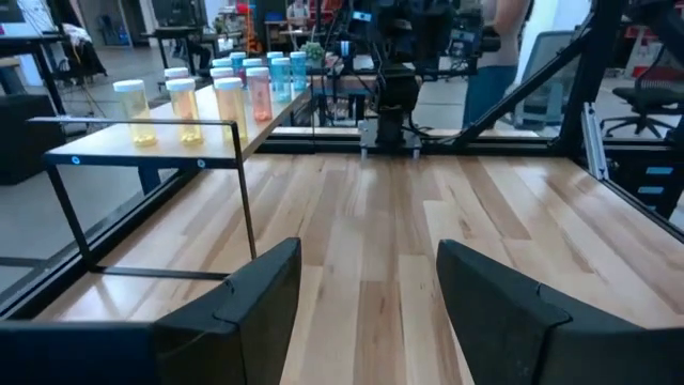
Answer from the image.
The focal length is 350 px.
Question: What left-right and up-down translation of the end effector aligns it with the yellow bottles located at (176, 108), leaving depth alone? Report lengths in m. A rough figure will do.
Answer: Shift it 0.18 metres to the left and 0.02 metres up.

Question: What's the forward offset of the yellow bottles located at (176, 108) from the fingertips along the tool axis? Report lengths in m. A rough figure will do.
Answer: Roughly 0.25 metres ahead of the tips.

